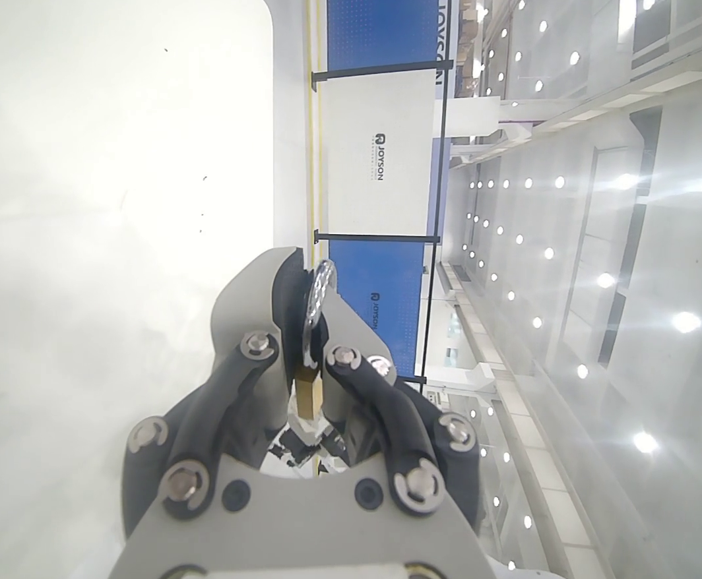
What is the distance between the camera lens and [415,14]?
7.186ft

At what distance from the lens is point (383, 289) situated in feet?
10.318

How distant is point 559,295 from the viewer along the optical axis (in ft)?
20.213

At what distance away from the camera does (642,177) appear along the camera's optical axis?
4628 mm

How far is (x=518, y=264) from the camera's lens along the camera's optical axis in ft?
23.940

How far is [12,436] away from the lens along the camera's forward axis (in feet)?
0.571

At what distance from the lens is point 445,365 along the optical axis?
23.364 ft

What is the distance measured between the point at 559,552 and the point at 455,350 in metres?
3.749

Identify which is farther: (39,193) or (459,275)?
(459,275)

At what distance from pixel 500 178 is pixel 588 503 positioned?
6.559 metres

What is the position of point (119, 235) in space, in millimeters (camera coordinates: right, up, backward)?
(-200, 46, -247)

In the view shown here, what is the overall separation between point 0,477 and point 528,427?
7506 mm

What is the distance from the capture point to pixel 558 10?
17.028 feet

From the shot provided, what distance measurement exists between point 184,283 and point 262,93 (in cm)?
34.5

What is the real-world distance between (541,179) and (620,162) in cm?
173.9

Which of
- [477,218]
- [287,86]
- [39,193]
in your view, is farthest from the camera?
[477,218]

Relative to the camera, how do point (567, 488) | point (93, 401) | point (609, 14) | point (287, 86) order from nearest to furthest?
point (93, 401)
point (287, 86)
point (609, 14)
point (567, 488)

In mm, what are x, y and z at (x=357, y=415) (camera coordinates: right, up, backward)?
(2, -35, -89)

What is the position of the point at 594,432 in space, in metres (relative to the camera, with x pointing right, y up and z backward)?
(3.792, -2.230, -5.183)

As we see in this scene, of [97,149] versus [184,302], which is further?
[184,302]

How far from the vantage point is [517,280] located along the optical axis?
23.851 ft

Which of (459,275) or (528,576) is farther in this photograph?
(459,275)

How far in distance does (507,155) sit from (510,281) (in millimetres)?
2996
